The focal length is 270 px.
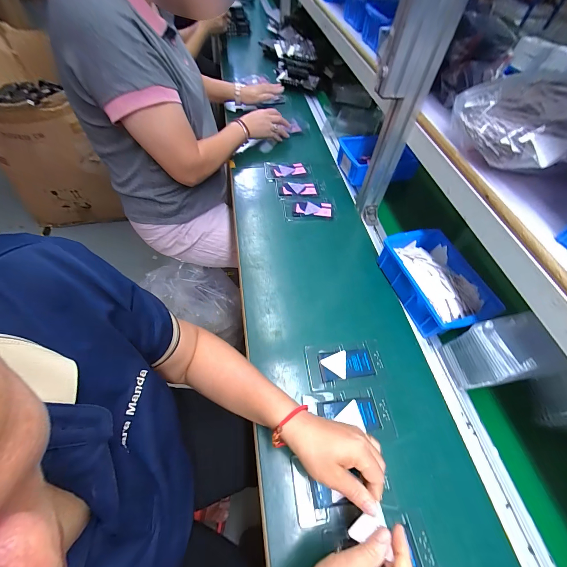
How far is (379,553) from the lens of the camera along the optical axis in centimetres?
26.6

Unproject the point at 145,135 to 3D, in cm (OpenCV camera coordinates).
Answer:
(-27.8, -29.7, 54.7)

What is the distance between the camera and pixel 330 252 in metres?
0.599

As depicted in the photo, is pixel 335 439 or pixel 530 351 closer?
pixel 335 439

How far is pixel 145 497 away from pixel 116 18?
0.660 m

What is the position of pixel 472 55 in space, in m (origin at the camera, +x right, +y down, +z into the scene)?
(0.315, -0.380, 0.453)

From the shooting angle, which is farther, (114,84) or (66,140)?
(66,140)

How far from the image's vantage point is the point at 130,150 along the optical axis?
0.627m

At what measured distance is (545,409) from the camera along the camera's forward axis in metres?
0.398

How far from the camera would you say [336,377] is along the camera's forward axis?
43.3 cm

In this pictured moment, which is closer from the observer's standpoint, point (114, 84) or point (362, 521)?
point (362, 521)

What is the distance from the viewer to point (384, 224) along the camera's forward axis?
2.810 ft

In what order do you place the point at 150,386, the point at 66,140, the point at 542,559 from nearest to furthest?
1. the point at 150,386
2. the point at 542,559
3. the point at 66,140

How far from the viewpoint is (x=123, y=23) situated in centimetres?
43.7

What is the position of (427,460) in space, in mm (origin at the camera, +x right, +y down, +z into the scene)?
(201, 247, 381)

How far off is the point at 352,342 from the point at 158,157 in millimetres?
561

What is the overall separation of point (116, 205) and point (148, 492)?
1515 mm

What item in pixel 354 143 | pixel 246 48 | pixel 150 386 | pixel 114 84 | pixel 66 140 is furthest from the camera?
pixel 246 48

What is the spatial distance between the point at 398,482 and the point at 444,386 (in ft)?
0.553

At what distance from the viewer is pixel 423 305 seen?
1.553ft

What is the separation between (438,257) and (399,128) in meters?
0.262

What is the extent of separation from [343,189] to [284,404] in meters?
0.566

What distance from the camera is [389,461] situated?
37.4 cm
